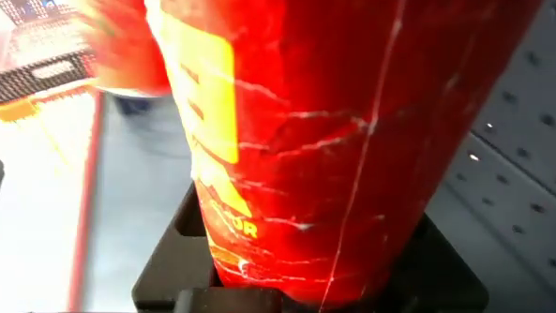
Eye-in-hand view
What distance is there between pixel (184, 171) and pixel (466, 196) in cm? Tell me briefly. About 24.6 cm apart.
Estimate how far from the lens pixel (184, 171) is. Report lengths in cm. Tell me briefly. It's roughly 29.8 cm from the lens.
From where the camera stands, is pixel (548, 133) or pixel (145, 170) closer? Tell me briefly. It looks like pixel (548, 133) is nearer.
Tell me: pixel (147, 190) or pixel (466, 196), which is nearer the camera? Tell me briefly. Pixel (466, 196) is nearer the lens.
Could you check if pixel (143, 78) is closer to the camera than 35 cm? Yes
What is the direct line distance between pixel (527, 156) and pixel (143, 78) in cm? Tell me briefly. approx 23.2 cm
